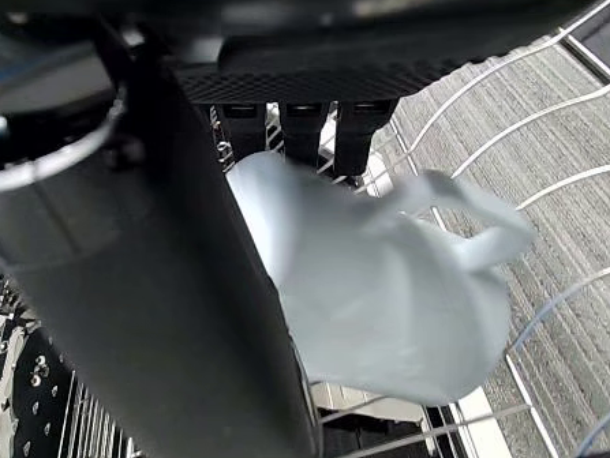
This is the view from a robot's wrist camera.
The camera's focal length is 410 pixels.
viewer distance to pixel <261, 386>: 69 millimetres
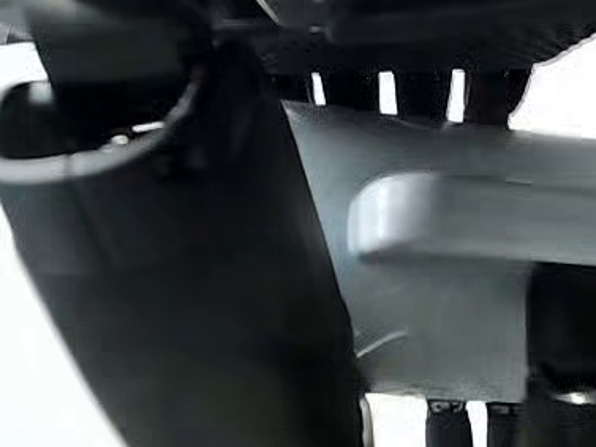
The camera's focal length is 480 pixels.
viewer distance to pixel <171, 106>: 54 millimetres
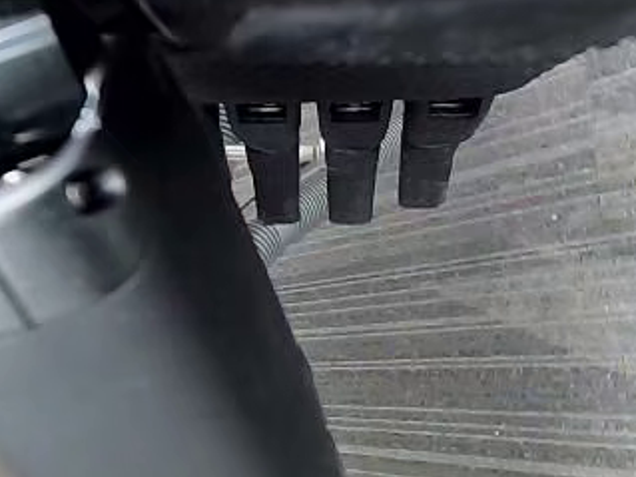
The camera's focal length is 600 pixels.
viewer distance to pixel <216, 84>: 89 millimetres
